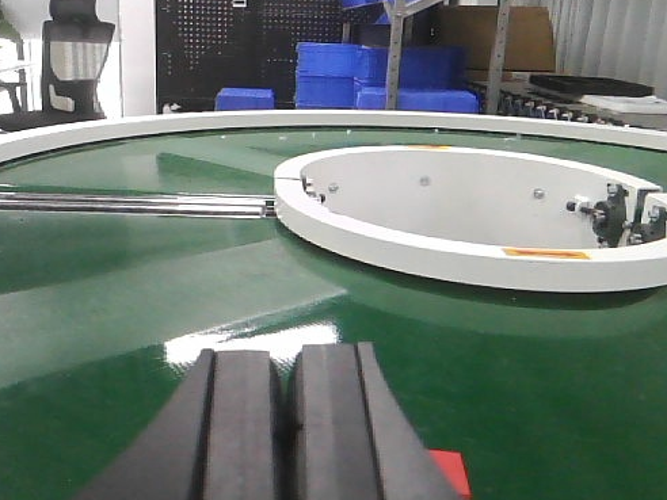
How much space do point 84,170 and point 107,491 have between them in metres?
1.100

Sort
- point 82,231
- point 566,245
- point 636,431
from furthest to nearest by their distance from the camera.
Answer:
point 566,245 > point 82,231 > point 636,431

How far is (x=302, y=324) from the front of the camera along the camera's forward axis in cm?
60.0

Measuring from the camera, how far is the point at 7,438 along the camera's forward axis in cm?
41.7

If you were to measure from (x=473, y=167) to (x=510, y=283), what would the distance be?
0.585 meters

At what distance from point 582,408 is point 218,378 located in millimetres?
436

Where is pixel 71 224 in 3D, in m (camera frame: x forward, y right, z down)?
(0.830, -0.330, -0.032)

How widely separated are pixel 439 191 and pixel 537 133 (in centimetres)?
55.8

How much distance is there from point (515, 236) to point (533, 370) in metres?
0.702

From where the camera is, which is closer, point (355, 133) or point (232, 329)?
point (232, 329)

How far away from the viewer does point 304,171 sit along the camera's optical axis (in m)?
1.012

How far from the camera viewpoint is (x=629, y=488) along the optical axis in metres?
0.407

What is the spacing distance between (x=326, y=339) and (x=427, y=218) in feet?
2.331

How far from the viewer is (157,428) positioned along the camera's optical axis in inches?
3.75

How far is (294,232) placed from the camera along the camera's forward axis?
83.7 cm

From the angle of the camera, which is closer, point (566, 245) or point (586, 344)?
point (586, 344)

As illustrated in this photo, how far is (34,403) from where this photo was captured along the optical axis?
1.493ft

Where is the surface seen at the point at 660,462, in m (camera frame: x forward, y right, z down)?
(0.433, 0.196, 0.128)

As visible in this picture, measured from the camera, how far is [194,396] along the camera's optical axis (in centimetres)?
10.3

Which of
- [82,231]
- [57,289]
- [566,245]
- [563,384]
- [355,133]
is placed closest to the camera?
[563,384]

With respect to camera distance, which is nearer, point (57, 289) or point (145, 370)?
point (145, 370)

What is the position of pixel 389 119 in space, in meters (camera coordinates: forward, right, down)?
(1.726, 0.143, -0.333)

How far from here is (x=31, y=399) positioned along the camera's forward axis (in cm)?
46.1
